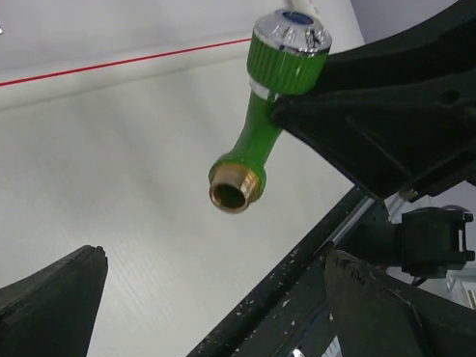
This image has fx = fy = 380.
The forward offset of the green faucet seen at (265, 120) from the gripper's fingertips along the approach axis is 3.1 inches.
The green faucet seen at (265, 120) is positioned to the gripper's right.
